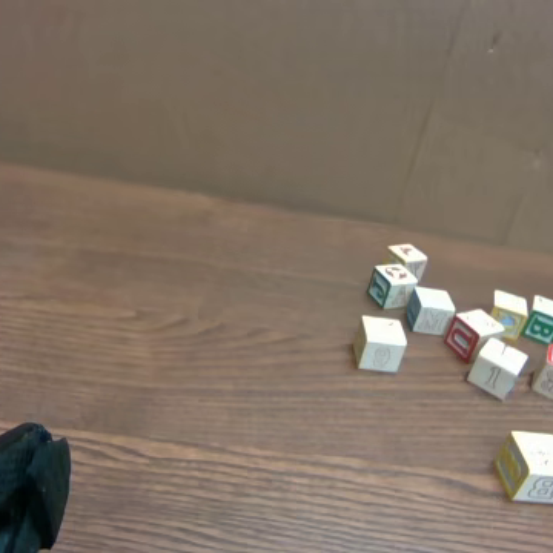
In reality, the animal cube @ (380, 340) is 36mm wide.
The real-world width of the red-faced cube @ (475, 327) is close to 40mm.
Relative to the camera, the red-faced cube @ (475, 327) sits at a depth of 398mm.
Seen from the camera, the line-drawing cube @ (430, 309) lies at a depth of 418mm.
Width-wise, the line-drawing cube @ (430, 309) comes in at 38mm.
